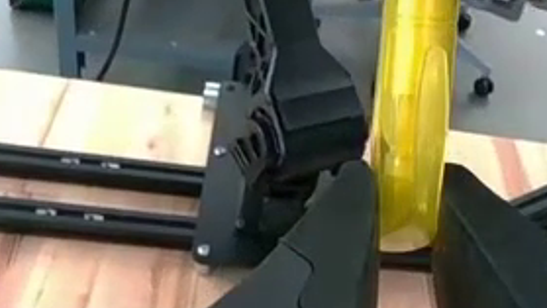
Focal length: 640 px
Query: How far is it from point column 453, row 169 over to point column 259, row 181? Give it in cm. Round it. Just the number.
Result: 38
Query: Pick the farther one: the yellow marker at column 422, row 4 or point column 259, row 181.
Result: point column 259, row 181
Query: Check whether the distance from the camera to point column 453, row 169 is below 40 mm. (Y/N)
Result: N
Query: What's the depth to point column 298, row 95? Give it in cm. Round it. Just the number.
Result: 43
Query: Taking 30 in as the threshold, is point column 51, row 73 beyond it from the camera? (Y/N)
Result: Y
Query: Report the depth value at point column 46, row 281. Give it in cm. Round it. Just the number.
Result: 50
